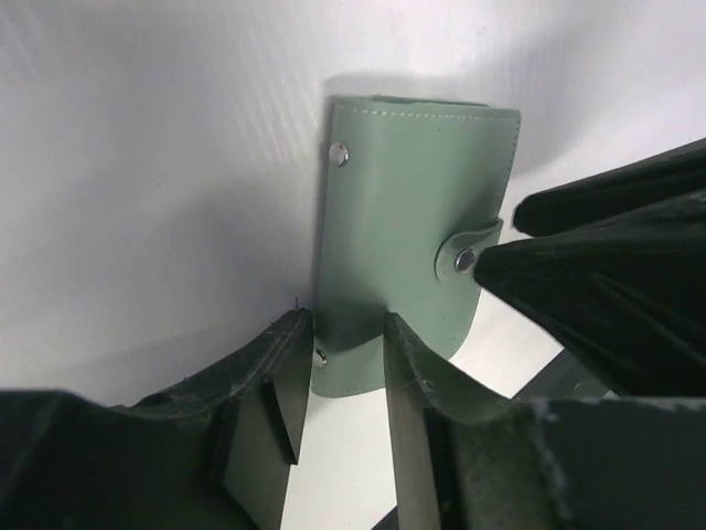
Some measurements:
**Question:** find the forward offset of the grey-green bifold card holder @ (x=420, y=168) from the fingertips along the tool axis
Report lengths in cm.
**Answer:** 2.6

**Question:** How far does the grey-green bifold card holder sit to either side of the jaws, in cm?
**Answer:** right by 2.4

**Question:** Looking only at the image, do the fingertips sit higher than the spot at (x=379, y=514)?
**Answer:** yes

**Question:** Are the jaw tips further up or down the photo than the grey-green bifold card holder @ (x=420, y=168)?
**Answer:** down

